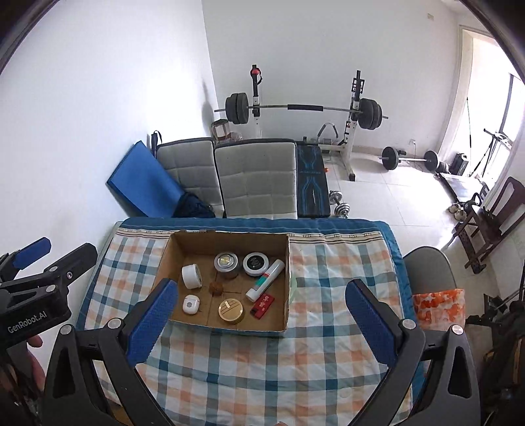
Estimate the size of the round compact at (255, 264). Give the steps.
Actual size ≈ 7.1 cm
Edges: (242, 264), (268, 264)
Size in the image = 268 − 242 = 26 px
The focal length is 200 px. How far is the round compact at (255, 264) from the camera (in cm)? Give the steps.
Depth = focal length × actual size / size in the image = 200 × 7.1 / 26 = 54.6 cm
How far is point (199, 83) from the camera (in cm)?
142.2
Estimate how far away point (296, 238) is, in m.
0.616
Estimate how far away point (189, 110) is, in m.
1.366
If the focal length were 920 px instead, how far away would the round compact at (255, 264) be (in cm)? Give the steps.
Depth = focal length × actual size / size in the image = 920 × 7.1 / 26 = 251.2 cm
